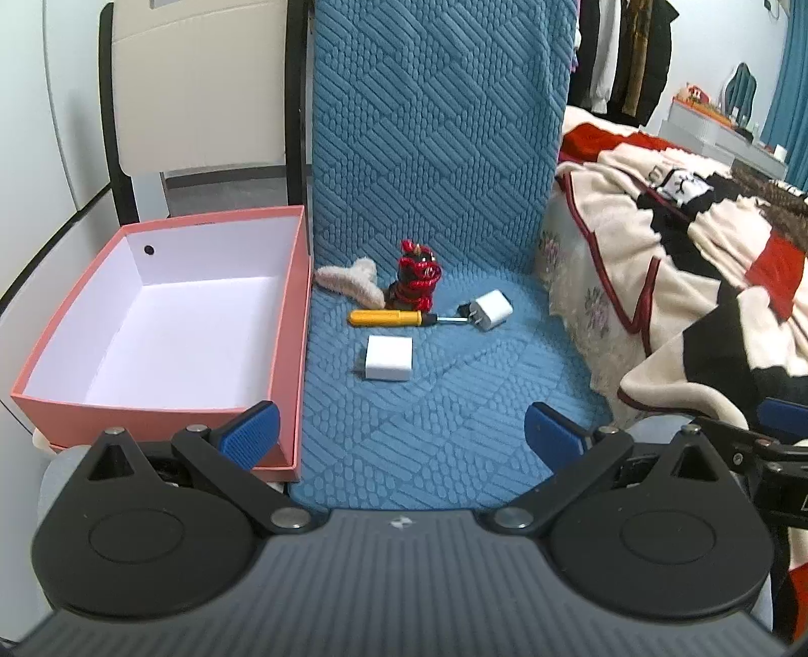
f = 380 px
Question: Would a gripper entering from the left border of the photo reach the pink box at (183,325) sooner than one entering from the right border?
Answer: Yes.

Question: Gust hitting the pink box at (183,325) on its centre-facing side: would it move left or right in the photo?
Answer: Left.

